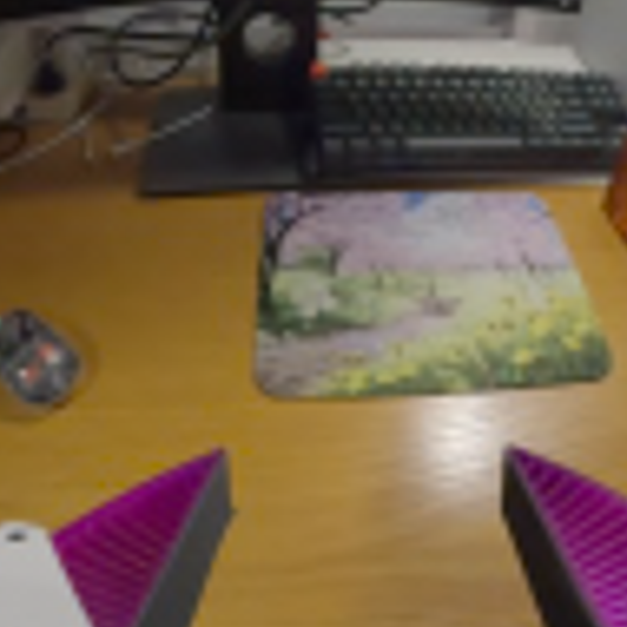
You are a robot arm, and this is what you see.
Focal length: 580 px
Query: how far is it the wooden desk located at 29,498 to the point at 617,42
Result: They're about 72 centimeters apart.
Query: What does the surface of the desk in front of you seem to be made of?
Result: It seems to be made of wood or a wood-look laminate.
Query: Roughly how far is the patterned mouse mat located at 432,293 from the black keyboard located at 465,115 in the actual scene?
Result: I'd say 20 centimeters.
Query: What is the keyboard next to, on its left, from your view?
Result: The black monitor stand
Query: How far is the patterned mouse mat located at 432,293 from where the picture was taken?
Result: Around 44 centimeters.
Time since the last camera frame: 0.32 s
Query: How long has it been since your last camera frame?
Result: It has been 0.32 s since the last camera frame.
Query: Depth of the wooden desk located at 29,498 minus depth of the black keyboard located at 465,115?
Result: My estimate is -19 centimeters.
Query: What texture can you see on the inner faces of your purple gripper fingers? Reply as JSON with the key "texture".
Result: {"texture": "ridged"}
